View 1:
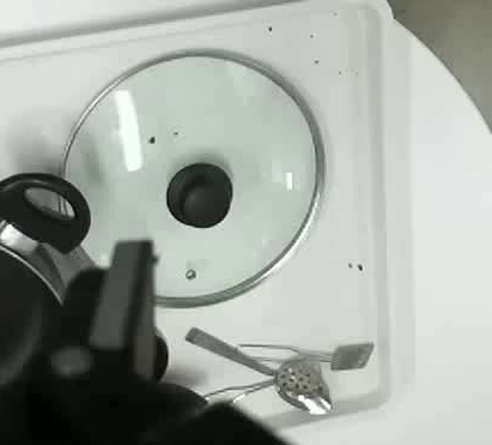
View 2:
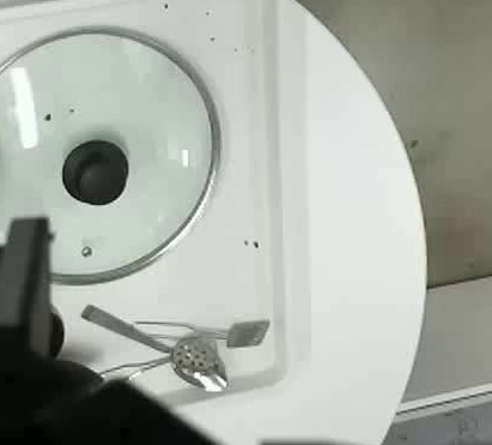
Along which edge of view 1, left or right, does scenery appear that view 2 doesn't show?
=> left
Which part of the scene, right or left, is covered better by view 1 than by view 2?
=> left
